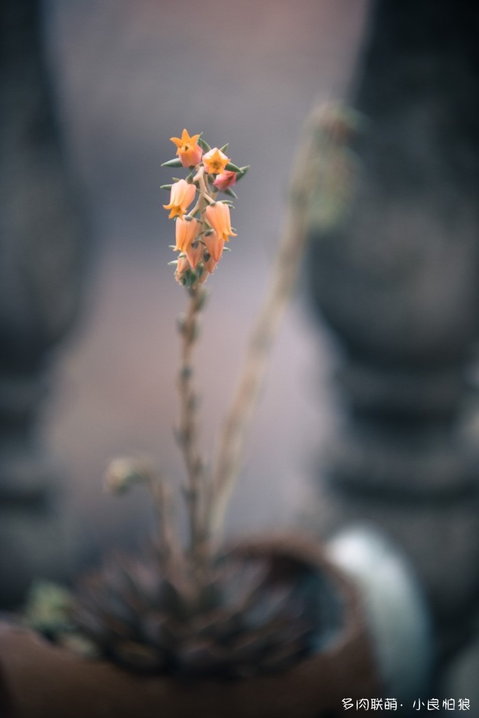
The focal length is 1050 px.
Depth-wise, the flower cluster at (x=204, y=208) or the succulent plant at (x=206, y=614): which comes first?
flower cluster
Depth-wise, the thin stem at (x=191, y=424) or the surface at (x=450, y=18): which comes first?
thin stem at (x=191, y=424)
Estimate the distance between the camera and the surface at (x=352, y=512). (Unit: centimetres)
75.9
